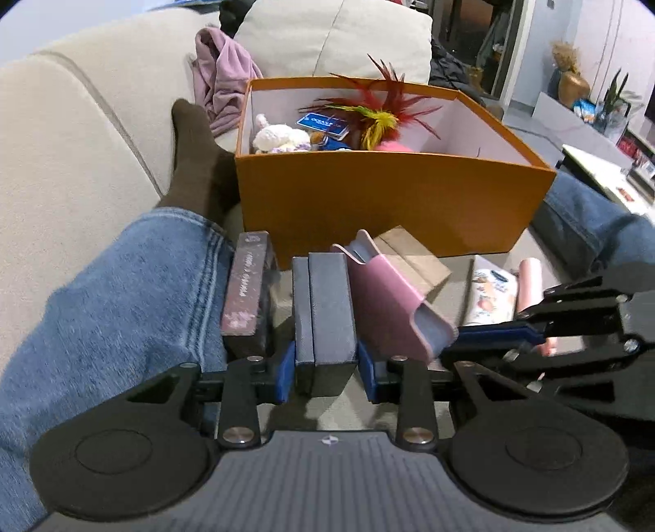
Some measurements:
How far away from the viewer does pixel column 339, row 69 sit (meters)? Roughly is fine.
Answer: ~0.47 meters
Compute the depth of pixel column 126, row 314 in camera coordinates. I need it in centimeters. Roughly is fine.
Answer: ~13 centimeters
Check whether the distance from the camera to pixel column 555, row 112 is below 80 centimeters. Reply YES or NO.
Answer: NO
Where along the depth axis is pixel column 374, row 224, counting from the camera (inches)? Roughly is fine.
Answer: ~10 inches
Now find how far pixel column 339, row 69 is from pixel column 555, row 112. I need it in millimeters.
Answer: ~2557 millimeters
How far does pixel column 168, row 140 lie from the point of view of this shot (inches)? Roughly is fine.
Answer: ~14 inches
